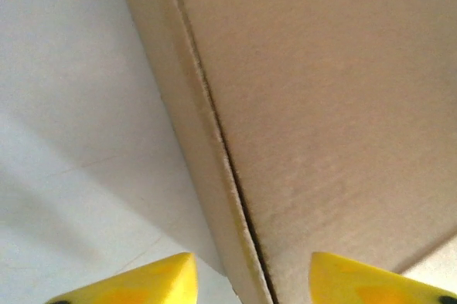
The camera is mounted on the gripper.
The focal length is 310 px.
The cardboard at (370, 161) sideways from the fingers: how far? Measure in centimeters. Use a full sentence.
The lateral move that lines the hand up with the cardboard at (370, 161) is 4.5 centimeters to the right.
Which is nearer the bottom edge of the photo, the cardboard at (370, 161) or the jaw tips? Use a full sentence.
The jaw tips are nearer the bottom of the photo than the cardboard at (370, 161).
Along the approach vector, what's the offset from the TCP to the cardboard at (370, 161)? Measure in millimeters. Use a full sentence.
To be level with the cardboard at (370, 161), the gripper must still advance 35 millimeters.
